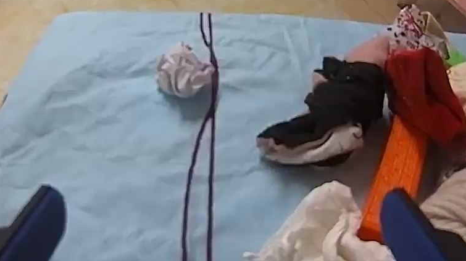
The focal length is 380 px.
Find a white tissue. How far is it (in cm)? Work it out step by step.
Pixel: (183, 74)
Edges: (160, 88), (200, 60)
Size in pixels = sqrt((200 - 160)^2 + (88 - 60)^2) = 49 px
Actual size: about 3.2 cm
Depth = focal length * actual size / size in pixels = 380 * 3.2 / 49 = 24.8 cm
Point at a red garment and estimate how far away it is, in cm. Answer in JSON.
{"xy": [423, 96], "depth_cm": 18.0}
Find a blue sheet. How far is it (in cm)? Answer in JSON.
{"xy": [86, 124], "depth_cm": 22.7}
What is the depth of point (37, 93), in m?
0.239
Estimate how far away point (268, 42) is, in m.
0.296
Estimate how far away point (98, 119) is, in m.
0.231
